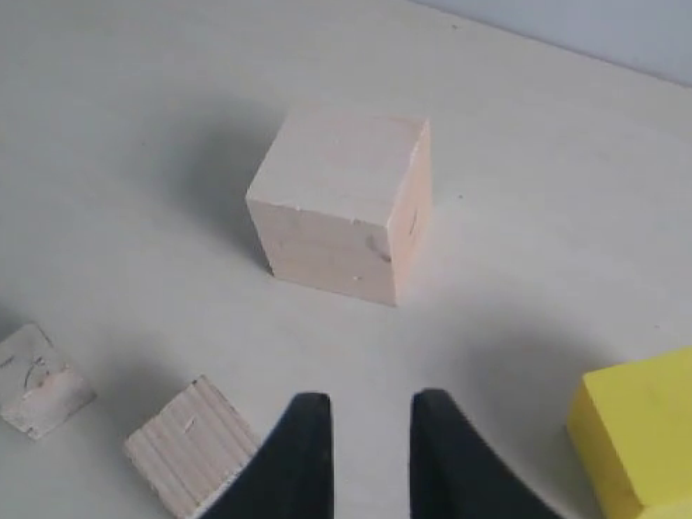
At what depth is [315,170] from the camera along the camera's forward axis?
1.209 feet

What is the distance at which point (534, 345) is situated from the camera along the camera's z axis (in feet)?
1.27

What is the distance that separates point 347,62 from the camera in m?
0.54

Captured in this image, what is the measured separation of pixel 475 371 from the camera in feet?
1.25

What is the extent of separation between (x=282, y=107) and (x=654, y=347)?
0.31 metres

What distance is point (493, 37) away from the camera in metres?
0.54

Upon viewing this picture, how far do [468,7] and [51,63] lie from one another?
345 millimetres

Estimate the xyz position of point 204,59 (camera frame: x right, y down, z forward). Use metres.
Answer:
(-0.115, -0.162, 0.563)

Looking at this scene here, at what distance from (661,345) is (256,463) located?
34.0 cm

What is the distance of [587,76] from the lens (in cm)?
50.1

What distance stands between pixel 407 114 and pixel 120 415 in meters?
0.28

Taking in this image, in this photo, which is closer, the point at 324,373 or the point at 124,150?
the point at 324,373

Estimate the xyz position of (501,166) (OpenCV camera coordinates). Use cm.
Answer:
(10.5, -6.3, 46.3)

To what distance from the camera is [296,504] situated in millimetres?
81

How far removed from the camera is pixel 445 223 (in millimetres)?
442

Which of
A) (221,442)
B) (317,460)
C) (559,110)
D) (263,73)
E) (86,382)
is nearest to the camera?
(317,460)

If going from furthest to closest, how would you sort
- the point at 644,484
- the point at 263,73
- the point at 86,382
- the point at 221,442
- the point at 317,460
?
the point at 263,73 > the point at 86,382 > the point at 221,442 > the point at 644,484 > the point at 317,460

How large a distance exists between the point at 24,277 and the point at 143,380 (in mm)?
122

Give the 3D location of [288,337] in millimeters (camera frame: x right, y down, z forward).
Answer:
(-34, 46, 409)

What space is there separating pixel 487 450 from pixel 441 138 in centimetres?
40.9

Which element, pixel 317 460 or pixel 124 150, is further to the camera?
pixel 124 150

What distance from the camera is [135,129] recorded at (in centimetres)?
52.5

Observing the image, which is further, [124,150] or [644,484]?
[124,150]
